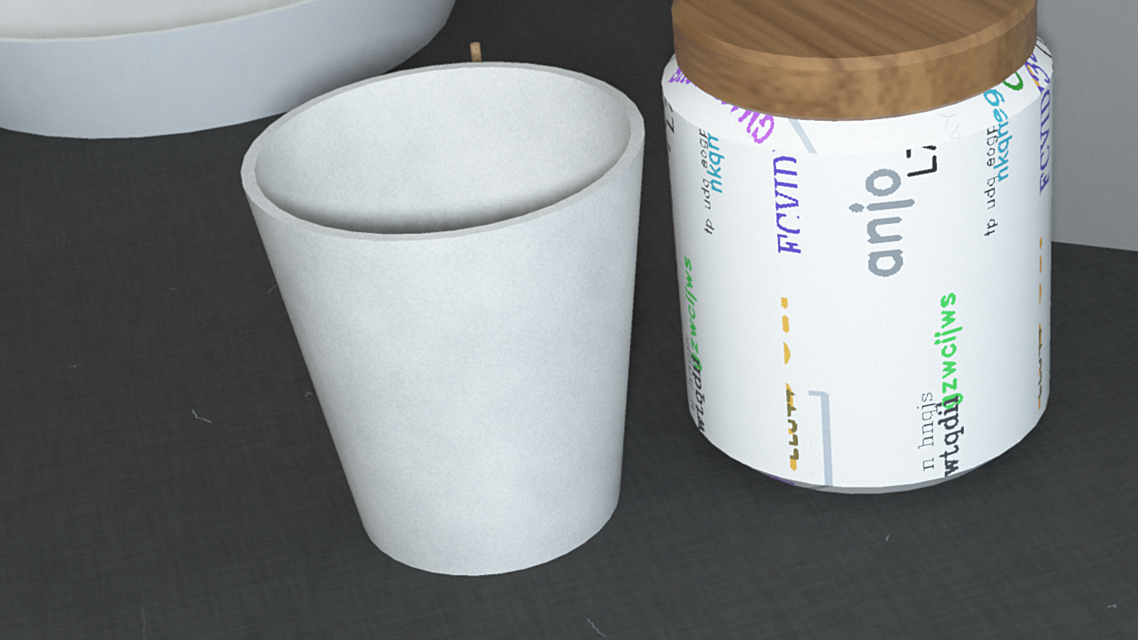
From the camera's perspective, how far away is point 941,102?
489mm

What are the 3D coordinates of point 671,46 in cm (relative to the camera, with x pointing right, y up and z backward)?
(3.5, 9.4, -78.1)

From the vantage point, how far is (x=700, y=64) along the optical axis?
505mm

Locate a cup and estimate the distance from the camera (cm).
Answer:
[466, 322], 48.1 cm

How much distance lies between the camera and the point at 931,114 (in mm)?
491

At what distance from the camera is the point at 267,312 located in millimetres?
645

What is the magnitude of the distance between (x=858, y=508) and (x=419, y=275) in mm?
128

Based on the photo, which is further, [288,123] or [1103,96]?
[1103,96]

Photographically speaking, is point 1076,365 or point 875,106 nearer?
point 875,106

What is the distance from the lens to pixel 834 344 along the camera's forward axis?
1.685ft

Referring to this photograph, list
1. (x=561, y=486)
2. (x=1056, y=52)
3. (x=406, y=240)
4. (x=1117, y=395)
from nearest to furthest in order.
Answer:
(x=406, y=240) < (x=561, y=486) < (x=1117, y=395) < (x=1056, y=52)

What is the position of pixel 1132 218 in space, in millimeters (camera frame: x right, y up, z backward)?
(154, 28, -624)

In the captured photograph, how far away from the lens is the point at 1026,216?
1.688ft

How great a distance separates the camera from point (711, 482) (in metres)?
0.550

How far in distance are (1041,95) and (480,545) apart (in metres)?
0.162

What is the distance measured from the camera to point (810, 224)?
0.500 metres

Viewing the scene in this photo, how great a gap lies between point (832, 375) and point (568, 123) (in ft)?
0.283
